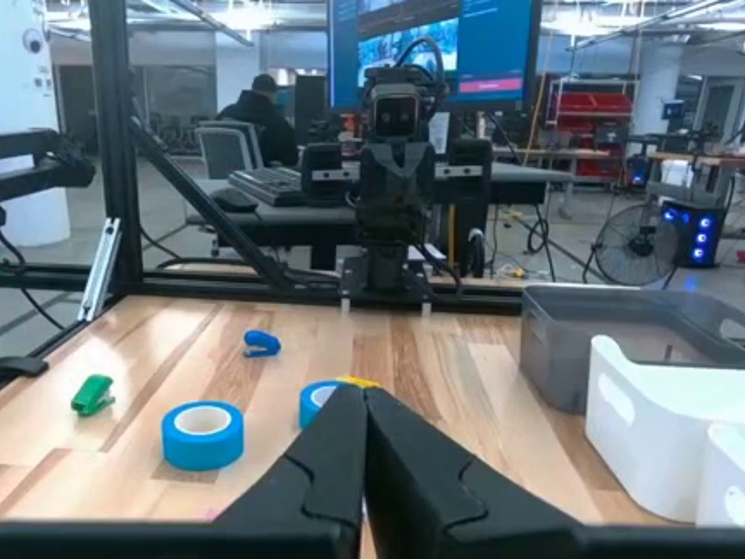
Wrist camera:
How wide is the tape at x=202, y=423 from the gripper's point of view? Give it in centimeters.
6 cm
